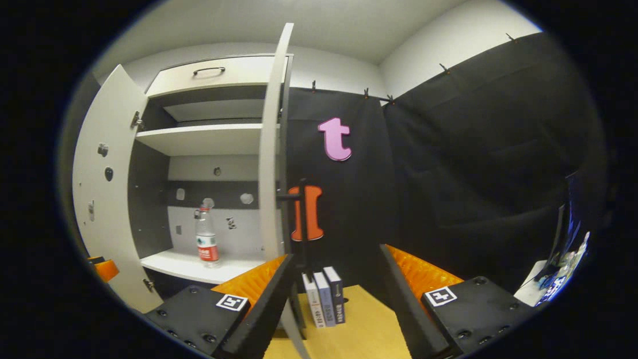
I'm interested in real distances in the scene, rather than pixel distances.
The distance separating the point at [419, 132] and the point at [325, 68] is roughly 148 centimeters.
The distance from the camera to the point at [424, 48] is 120 centimeters.
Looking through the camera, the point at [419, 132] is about 91 centimeters away.
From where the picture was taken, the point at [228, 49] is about 147 centimeters away.
